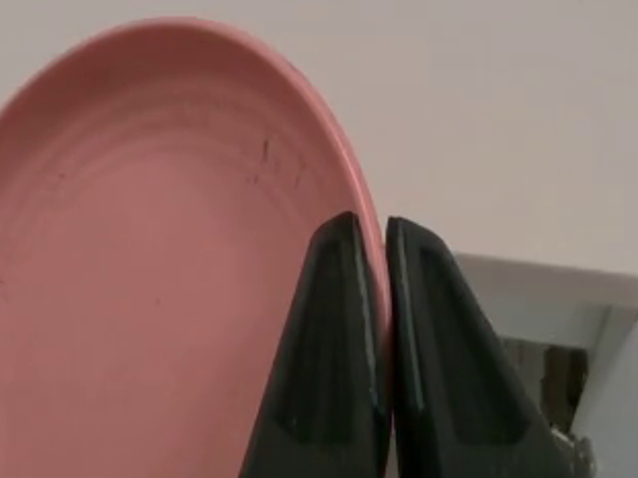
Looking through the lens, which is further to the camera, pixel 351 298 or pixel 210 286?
pixel 210 286

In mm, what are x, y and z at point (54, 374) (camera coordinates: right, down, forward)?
(-72, 37, 180)

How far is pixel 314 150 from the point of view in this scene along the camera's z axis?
0.456 feet

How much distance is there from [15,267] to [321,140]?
111 mm

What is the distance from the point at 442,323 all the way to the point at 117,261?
10.5 centimetres

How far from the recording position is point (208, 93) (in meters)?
0.162

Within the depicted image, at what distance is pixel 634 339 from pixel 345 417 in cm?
25.8

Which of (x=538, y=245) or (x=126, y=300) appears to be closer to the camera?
(x=126, y=300)

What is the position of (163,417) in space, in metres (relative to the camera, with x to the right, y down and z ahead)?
(-0.037, 0.042, 0.157)

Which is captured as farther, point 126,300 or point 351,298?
point 126,300

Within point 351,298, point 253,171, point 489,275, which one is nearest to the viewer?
point 351,298

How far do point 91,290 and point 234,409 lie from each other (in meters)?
0.059

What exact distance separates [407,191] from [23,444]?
233 millimetres

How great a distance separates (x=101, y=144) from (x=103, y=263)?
0.032 m

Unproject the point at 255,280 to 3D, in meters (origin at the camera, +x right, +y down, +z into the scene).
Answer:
(-0.014, 0.009, 0.150)

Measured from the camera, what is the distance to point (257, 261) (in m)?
0.150

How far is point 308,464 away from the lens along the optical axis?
0.248ft

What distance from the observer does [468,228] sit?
329 millimetres

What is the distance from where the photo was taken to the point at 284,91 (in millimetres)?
142

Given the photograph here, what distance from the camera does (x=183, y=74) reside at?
164 millimetres

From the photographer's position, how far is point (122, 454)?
0.161 meters

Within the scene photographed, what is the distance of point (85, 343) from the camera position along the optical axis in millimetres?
176

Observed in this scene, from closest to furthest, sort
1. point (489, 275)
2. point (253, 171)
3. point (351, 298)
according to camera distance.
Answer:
point (351, 298) → point (253, 171) → point (489, 275)
